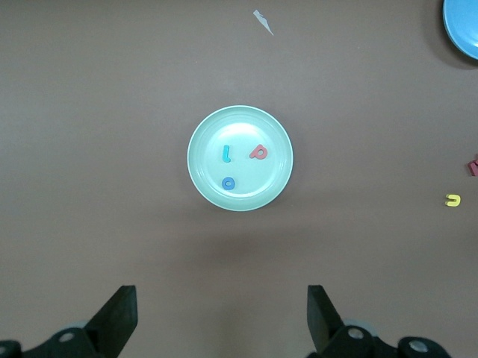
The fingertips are 41.3 centimetres off the table.
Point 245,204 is 1.8 centimetres above the table.
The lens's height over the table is 56.6 centimetres.
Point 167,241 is 0.0 centimetres above the table.
